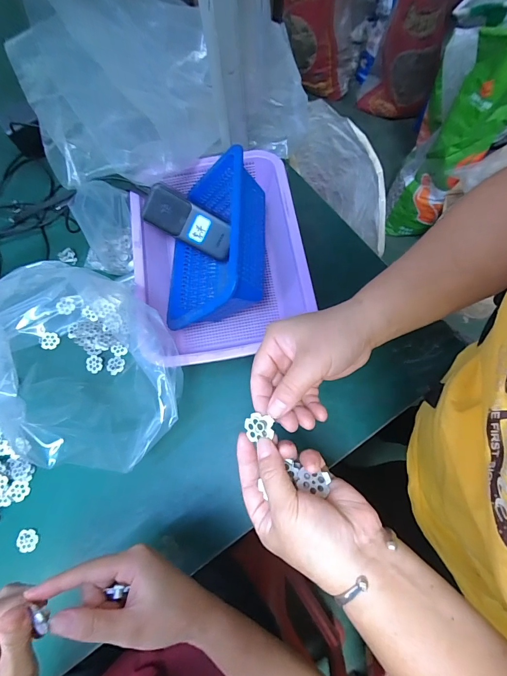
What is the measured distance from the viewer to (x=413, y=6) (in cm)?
91.9

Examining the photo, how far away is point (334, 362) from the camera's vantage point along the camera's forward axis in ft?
0.839

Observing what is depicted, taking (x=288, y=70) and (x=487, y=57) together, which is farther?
(x=487, y=57)

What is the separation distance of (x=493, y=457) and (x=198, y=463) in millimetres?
338

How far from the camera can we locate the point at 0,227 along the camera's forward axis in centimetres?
57.2

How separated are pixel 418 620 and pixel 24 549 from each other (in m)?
0.451

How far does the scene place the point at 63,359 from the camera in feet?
1.634

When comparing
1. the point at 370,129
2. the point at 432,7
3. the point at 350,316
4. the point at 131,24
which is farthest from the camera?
the point at 370,129

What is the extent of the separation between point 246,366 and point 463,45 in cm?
91.3

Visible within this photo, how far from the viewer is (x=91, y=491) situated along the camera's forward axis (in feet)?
1.443

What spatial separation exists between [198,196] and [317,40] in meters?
1.113

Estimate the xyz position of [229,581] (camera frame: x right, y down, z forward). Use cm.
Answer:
(-3.8, 39.3, 55.6)

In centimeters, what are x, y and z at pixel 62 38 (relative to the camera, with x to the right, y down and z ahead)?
(-21.7, -34.1, 39.2)

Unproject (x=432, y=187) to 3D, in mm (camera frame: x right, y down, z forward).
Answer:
(555, -468, 1066)

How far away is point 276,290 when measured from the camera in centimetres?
52.3

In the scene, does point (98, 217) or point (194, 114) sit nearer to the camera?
point (98, 217)

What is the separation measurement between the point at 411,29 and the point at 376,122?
37.8cm

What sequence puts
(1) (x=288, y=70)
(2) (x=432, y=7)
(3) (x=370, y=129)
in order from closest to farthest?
(1) (x=288, y=70) < (2) (x=432, y=7) < (3) (x=370, y=129)

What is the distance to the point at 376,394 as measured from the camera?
0.461 meters

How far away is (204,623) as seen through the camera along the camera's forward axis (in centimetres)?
28.4

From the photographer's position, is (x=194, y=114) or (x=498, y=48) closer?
(x=194, y=114)

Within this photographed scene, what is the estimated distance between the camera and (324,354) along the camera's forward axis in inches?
9.97
